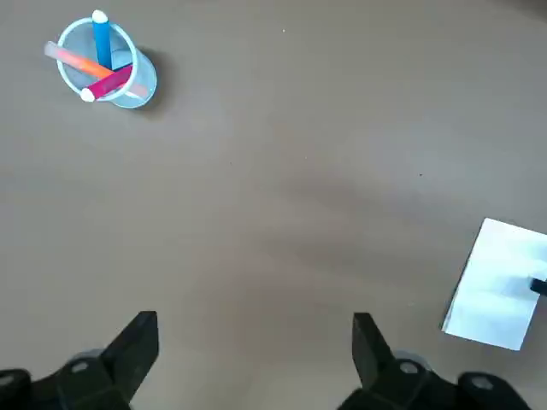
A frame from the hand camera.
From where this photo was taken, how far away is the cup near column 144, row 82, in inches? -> 16.8
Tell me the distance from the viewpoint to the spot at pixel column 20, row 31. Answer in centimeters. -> 45.8
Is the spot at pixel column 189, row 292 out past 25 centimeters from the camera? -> yes
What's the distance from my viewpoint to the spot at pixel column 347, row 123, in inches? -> 19.9
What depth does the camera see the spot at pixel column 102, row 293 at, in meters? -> 0.537
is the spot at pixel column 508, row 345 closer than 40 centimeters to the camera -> no
